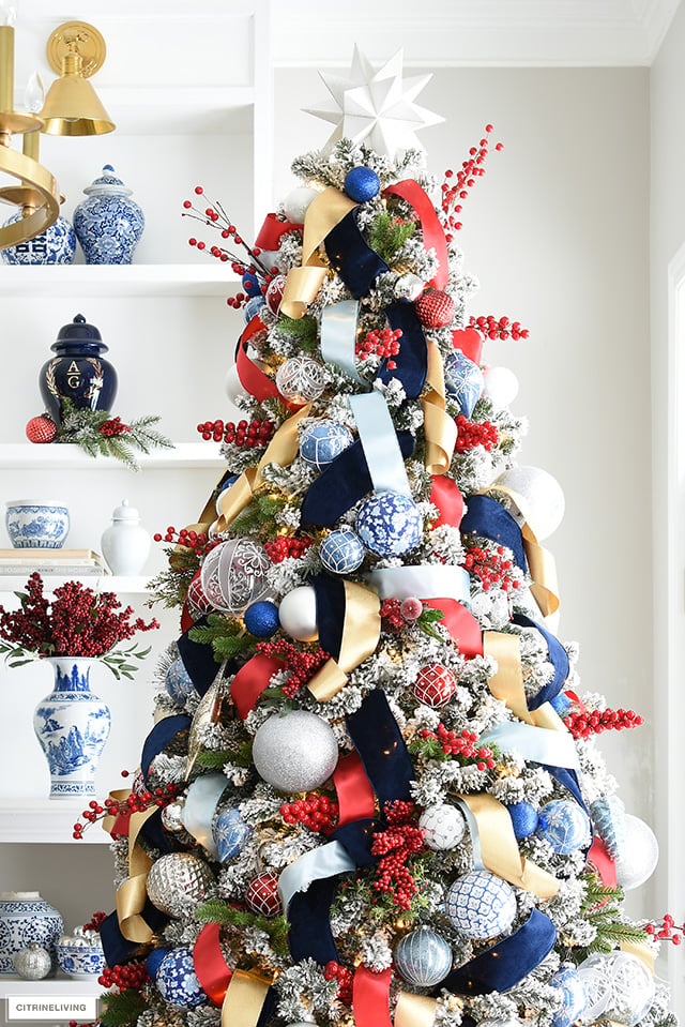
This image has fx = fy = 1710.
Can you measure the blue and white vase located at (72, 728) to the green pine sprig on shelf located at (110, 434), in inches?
Roughly 25.7 in
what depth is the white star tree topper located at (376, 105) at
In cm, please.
Roughly 269.0 cm
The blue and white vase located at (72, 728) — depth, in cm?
Roughly 361.6 cm
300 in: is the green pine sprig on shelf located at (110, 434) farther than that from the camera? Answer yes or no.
No
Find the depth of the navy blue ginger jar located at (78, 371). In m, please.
Roughly 3.794 m
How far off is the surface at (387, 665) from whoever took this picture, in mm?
Roughly 2416 mm
